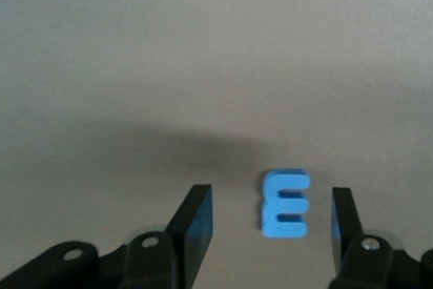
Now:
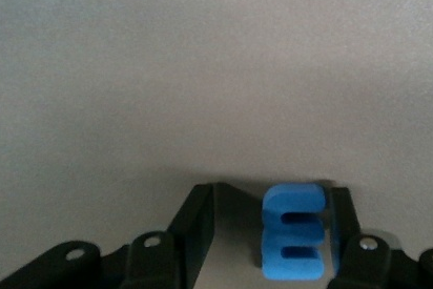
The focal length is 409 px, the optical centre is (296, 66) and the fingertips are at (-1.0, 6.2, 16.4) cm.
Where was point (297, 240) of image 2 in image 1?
[289, 209]
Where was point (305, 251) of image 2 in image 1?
[294, 217]
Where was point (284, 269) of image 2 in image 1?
[279, 230]
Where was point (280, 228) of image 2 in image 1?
[276, 201]
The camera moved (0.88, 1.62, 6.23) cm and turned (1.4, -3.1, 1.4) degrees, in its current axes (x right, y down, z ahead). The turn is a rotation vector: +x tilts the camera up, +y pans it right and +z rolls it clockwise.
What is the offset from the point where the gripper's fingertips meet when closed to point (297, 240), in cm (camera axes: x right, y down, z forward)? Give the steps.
Match in image 1: (289, 209)
Lens distortion: small
Corrected for the turn = (289, 209) rotated by (-1.4, 3.1, -1.4) degrees = (315, 220)
Parallax in y = 220 - 240 = -20 px
Pixels from centre = 220 - 66 = 154 px
Depth = (focal length * move down - pixels from centre * move ahead) / parallax = (409 * 1.62 - 154 * 6.23) / (-20) = (662.58 - 959.42) / (-20) = -296.84 / (-20) = 14.8 cm
Right of the camera = (x - centre x) * depth / focal length = (297 - 296) * 14.8 / 409 = 0.0 cm
Down from the camera = (y - centre y) * depth / focal length = (240 - 66) * 14.8 / 409 = 6.3 cm
From the fingertips = (right, down, depth) - fingertips = (0.0, 6.3, 14.8) - (-1.0, 6.2, 16.4) = (1.0, 0.1, -1.6) cm
Between the fingers? yes
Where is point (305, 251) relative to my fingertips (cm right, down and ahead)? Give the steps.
Match in image 1: (294, 217)
Lens distortion: small
Corrected for the turn = (294, 217) rotated by (-1.4, 3.1, -1.4) degrees = (320, 228)
Parallax in y = 228 - 251 = -23 px
Pixels from centre = 228 - 66 = 162 px
Depth = (focal length * move down - pixels from centre * move ahead) / parallax = (409 * 1.62 - 162 * 6.23) / (-23) = (662.58 - 1009.26) / (-23) = -346.68 / (-23) = 15.1 cm
Right of the camera = (x - centre x) * depth / focal length = (305 - 296) * 15.1 / 409 = 0.3 cm
Down from the camera = (y - centre y) * depth / focal length = (251 - 66) * 15.1 / 409 = 6.8 cm
From the fingertips = (right, down, depth) - fingertips = (0.3, 6.8, 15.1) - (-1.0, 6.2, 16.4) = (1.3, 0.6, -1.3) cm
Between the fingers? yes
